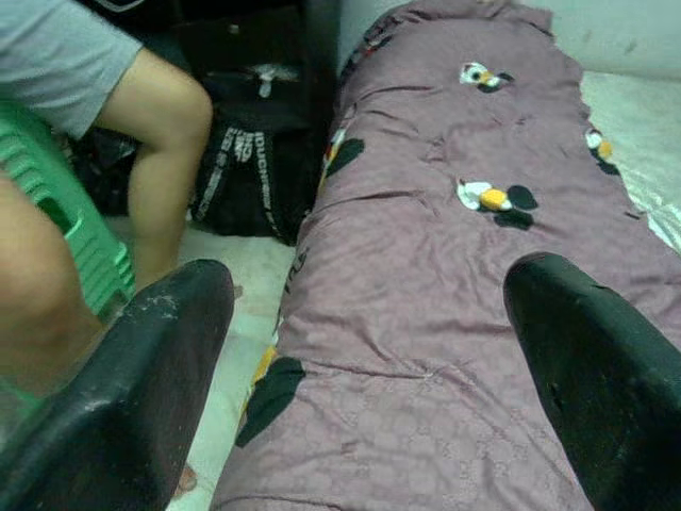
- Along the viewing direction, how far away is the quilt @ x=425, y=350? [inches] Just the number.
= 17.9
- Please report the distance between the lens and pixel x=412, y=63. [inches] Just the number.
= 38.4
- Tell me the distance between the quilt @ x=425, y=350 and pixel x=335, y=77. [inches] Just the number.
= 39.7
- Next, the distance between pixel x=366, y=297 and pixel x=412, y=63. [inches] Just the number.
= 26.9
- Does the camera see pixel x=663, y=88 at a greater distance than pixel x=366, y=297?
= yes
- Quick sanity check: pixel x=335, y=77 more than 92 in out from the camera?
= no
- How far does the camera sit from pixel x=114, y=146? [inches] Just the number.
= 43.1
